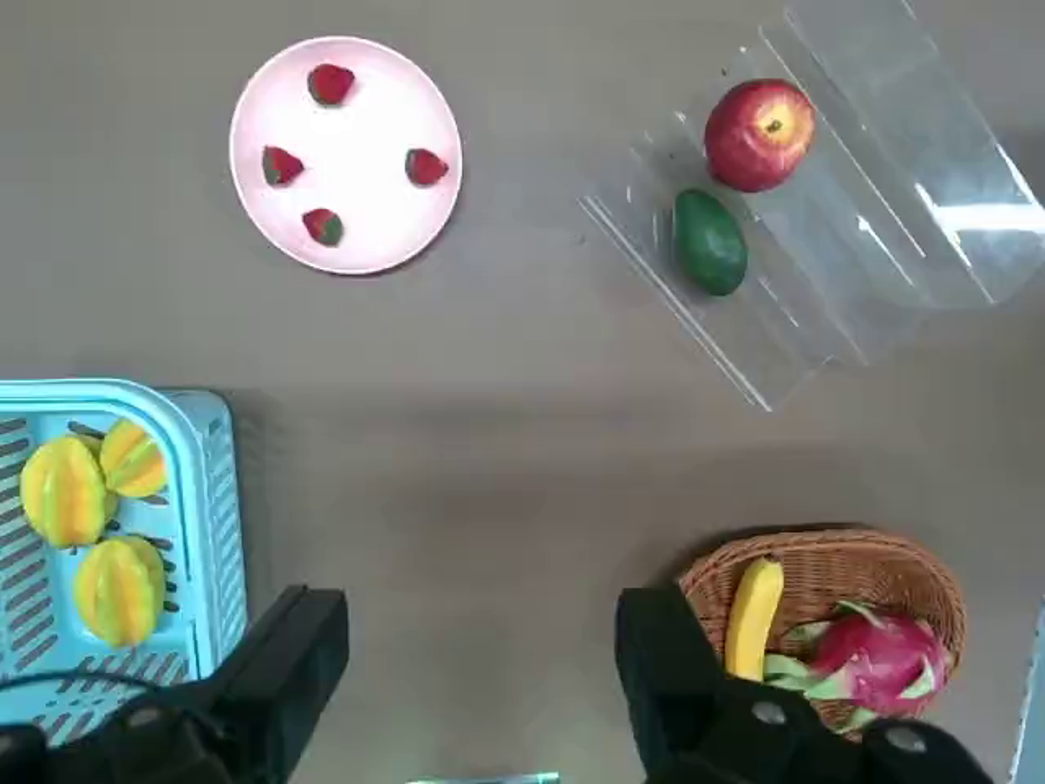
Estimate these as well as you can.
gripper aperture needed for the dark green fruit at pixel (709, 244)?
Around 5.6 centimeters

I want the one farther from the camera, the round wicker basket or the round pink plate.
The round wicker basket

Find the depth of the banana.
Around 64.1 centimeters

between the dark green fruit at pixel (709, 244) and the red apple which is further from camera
The dark green fruit

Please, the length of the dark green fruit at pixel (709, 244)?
Around 9.8 centimeters

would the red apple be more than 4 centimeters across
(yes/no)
Yes

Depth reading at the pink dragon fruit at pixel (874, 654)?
Around 62.4 centimeters

